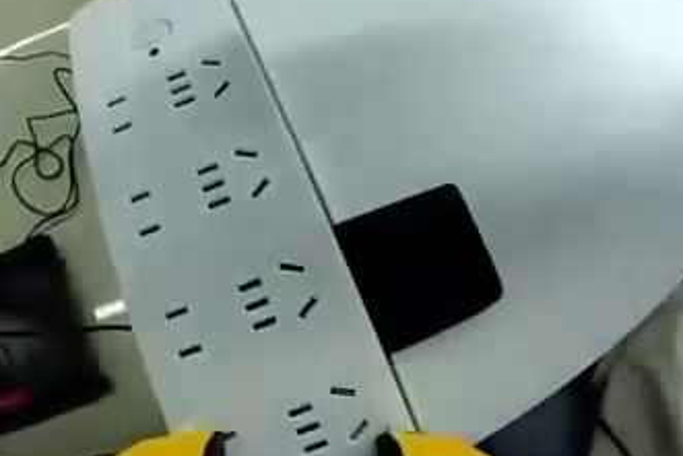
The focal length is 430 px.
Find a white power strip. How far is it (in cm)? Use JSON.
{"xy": [252, 327], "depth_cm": 13.1}
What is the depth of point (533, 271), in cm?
15.9
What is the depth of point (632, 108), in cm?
19.6
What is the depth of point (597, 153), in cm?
18.1
